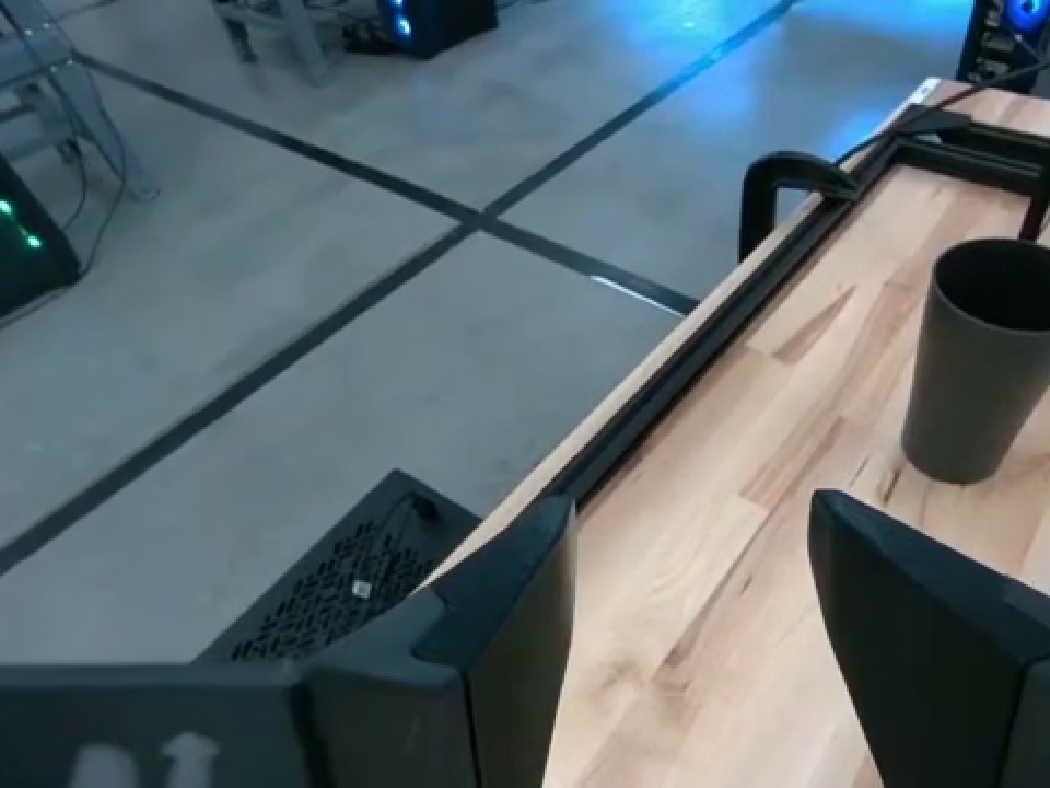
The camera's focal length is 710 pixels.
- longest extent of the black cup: 0.14 m
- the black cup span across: 0.07 m
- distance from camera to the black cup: 0.39 m
